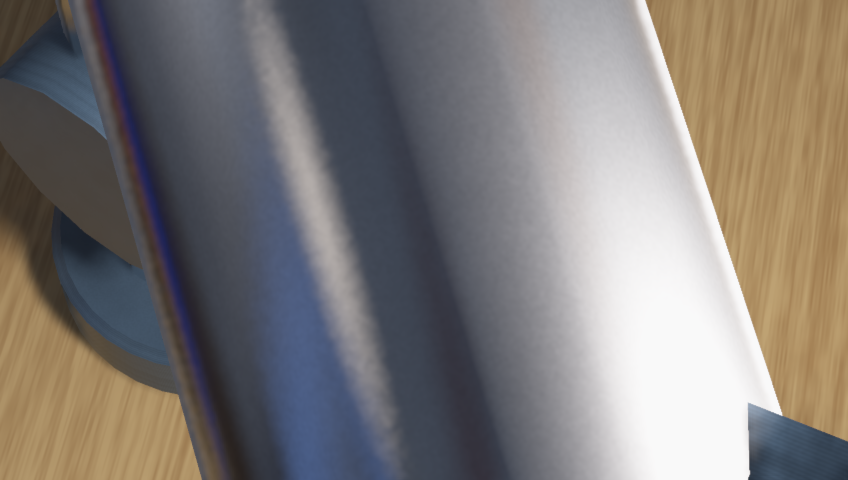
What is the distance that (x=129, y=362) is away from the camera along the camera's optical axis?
0.761 meters

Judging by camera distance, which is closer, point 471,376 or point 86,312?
point 471,376

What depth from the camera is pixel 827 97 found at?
0.847 metres

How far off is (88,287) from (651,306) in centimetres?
55.4

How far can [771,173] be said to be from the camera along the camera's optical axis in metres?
0.829

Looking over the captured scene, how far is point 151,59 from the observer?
0.783ft

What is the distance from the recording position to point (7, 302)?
79.5cm

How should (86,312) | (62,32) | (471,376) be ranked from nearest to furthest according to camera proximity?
(471,376) → (62,32) → (86,312)

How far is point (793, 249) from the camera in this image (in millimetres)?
813

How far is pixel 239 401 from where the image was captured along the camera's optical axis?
23.3 cm

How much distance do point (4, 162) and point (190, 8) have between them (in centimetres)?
61.0

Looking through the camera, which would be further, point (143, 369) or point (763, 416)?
point (143, 369)

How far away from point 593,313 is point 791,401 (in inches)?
22.62

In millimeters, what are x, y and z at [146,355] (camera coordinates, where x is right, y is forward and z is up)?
(-106, 750, -44)

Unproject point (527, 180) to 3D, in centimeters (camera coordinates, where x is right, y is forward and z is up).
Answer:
(1.2, 22.5, 0.7)

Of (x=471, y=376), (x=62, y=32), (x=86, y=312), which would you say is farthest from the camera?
(x=86, y=312)

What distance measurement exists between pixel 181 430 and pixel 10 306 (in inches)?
3.52

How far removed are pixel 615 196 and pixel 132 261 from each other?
0.485 m

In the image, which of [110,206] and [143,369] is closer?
[110,206]

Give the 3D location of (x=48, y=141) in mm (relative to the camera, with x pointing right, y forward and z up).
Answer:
(-125, 658, 33)

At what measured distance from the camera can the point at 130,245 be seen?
68.6cm

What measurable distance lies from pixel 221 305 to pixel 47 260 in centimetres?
58.5

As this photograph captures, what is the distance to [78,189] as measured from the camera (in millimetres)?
676
